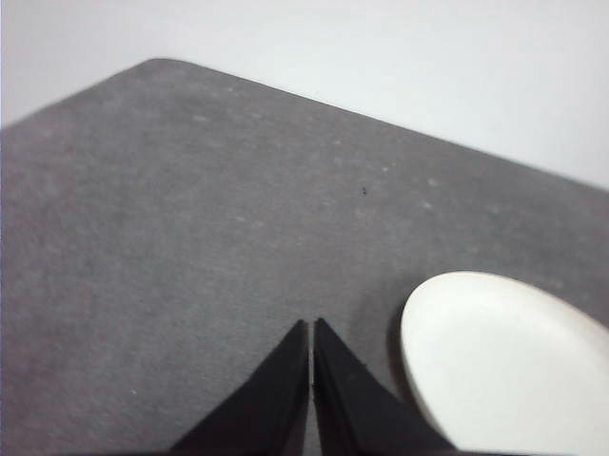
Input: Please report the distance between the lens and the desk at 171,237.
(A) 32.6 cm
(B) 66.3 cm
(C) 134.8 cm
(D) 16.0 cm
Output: (A) 32.6 cm
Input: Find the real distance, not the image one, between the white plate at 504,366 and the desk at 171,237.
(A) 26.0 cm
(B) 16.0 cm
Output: (A) 26.0 cm
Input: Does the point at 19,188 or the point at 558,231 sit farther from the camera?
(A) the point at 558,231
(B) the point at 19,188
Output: (A) the point at 558,231
